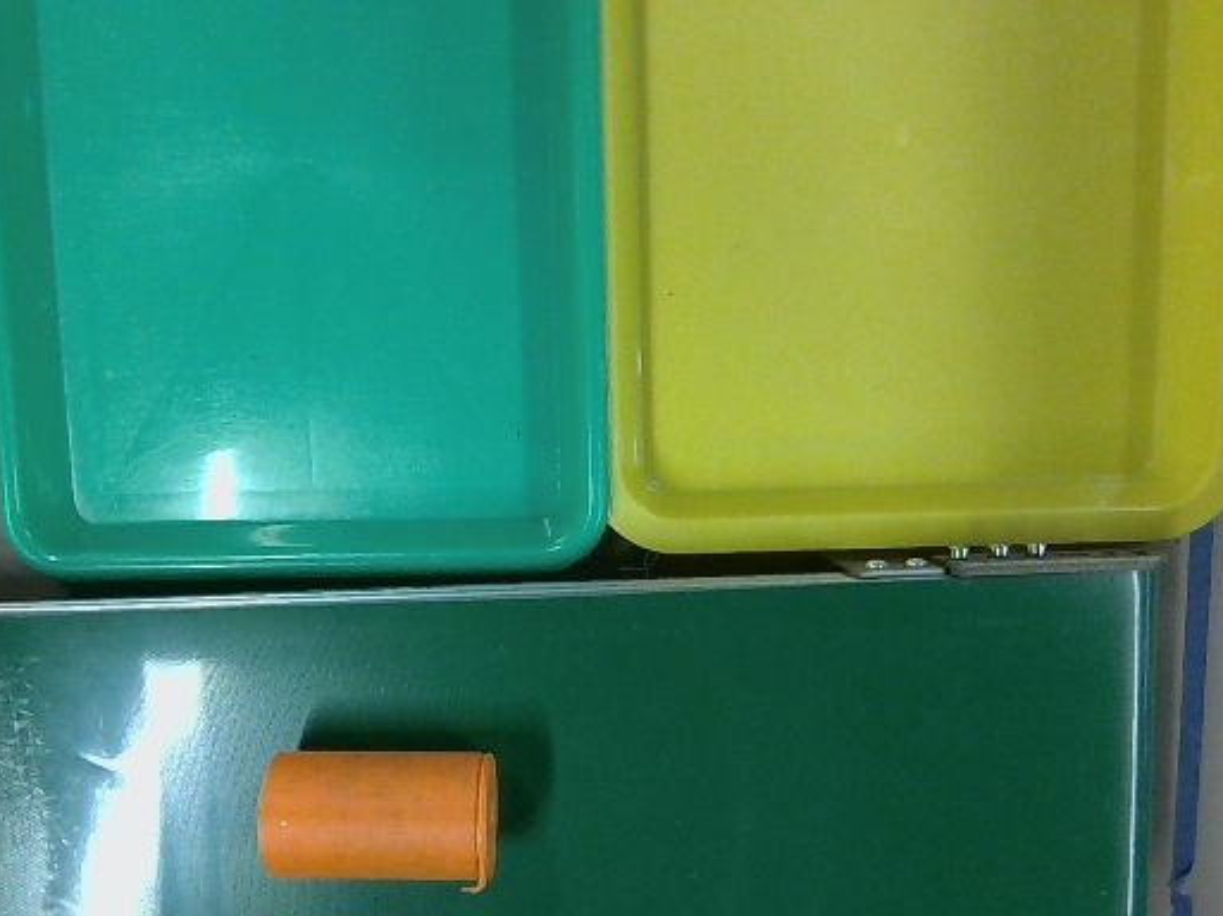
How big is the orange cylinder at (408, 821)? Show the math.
Physical size: about 8.6 cm
Edges: (258, 821), (497, 821)
Size in pixels = 497 - 258 = 239 px
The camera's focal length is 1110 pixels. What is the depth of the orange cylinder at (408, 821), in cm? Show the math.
Distance from the camera = focal length * physical size / size in pixels = 1110 * 8.6 / 239 = 39.9 cm
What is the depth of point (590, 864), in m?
0.429
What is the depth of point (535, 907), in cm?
43.3
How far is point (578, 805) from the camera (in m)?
0.427
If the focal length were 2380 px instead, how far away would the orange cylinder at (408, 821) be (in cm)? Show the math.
Distance from the camera = focal length * physical size / size in pixels = 2380 * 8.6 / 239 = 85.6 cm
